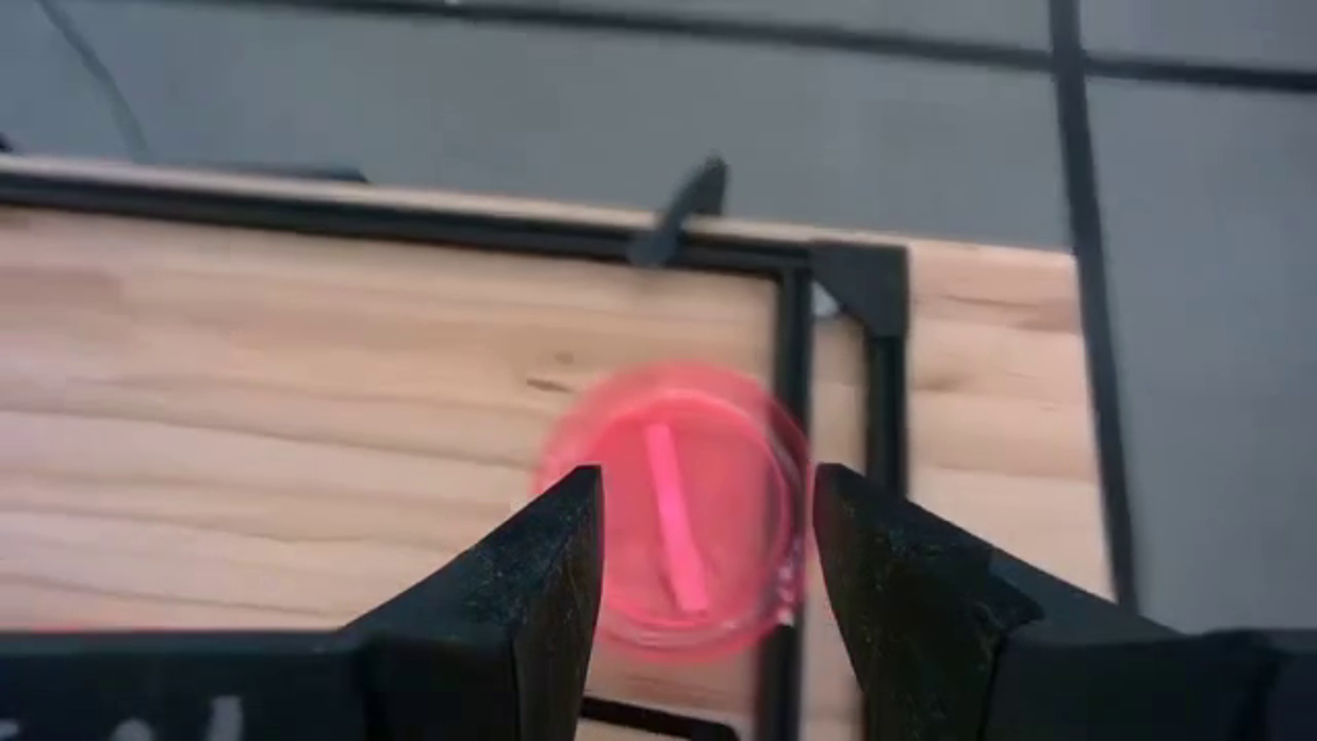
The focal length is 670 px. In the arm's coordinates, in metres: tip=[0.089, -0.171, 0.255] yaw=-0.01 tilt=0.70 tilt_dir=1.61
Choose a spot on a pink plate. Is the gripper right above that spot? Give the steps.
Pink plate: at (680, 517)
Spot straight below the gripper: (692, 574)
Offset right in the picture ≈ -0.006 m
Offset up in the picture ≈ 0.031 m
Picture right, in the arm's axes = (cos(yaw), sin(yaw)) = (cos(-0.01), sin(-0.01)) = (1.000, -0.010)
Picture up, in the arm's axes = (-sin(yaw), cos(yaw)) = (0.010, 1.000)
Move = offset right · picture right + offset up · picture up = -0.006 · (1.000, -0.010) + 0.031 · (0.010, 1.000) = (-0.006, 0.031) m
Goal = tip + move = (0.089, -0.171) + (-0.006, 0.031) = (0.083, -0.140) m
Length of the move = √((-0.006)² + 0.031²) = 0.032 m
Lined up (within 0.02 m)? 0.032 ≥ 0.02, so no
